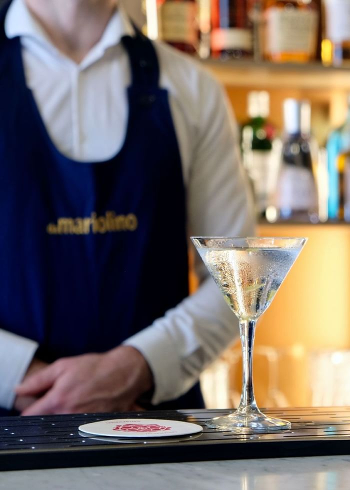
Measure the width of the liquor bottle at (260, 149) from the image. Report lengths in mm.
Approx. 68 mm.
Please, the length of the liquor bottle at (260, 149) in mm?
Approx. 227 mm.
If you measured the round paper coaster at (140, 427) with a tape, what would you get along its longest side in mm?
Approx. 104 mm.
how long the martini glass stem at (247, 367) is in mm?
Approx. 83 mm.
I'm curious how long the martini glass at (248, 302) is. Report lengths in mm.
Approx. 175 mm.
